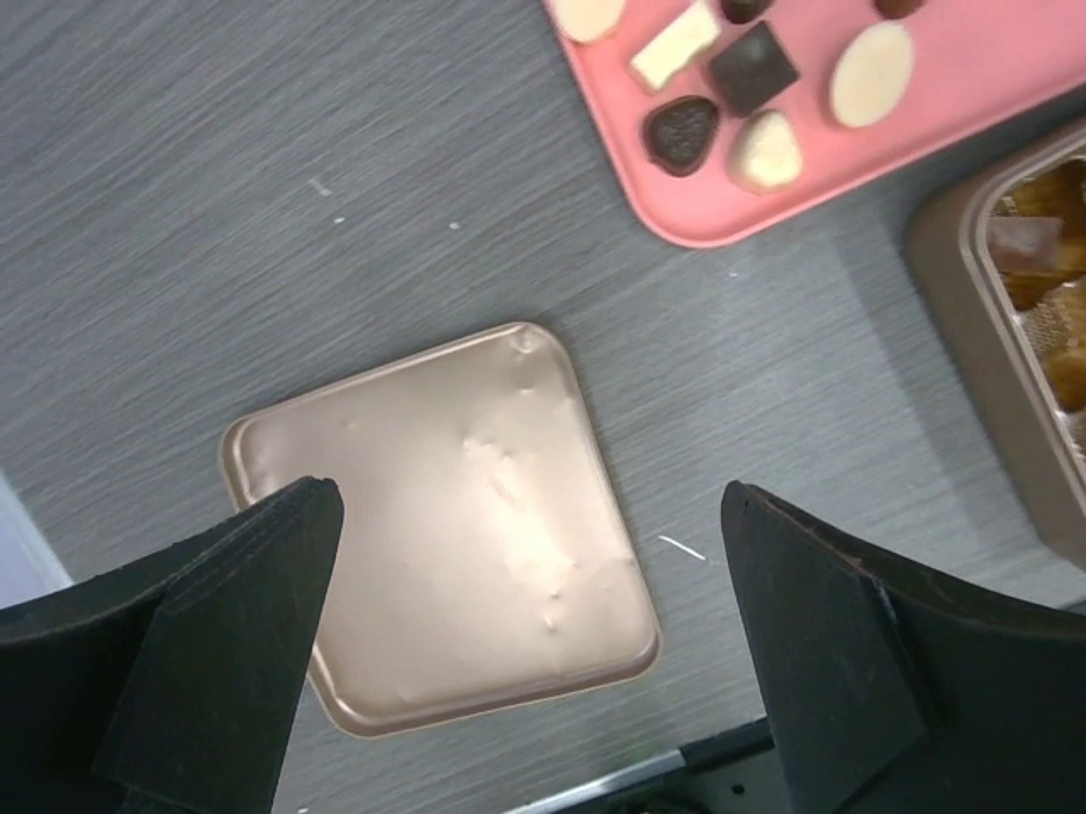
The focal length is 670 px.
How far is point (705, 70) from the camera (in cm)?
27.6
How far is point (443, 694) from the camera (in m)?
0.356
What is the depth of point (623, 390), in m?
0.312
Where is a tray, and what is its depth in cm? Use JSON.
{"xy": [487, 589], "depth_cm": 34.0}
